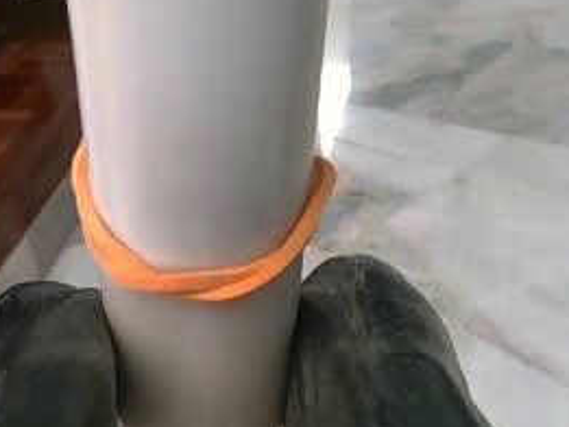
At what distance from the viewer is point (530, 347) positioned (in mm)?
1149

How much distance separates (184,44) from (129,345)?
0.034 metres

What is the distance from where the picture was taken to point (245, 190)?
0.075m

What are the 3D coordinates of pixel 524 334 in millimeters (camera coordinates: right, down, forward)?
(296, 155, 1168)

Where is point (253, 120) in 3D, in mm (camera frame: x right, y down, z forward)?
(-3, -7, 71)

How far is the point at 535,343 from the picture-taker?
115.6 centimetres

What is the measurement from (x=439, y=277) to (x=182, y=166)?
1218 mm

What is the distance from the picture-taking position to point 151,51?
0.067 m

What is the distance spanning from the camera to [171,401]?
8.9 cm

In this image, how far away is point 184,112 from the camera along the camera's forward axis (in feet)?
0.226

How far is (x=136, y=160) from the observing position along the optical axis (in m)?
0.072

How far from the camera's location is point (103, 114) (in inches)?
2.85

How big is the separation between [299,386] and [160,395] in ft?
0.046

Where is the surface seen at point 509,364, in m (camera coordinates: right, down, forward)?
(0.269, 0.187, 1.127)

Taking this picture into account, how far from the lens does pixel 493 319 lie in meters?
1.193
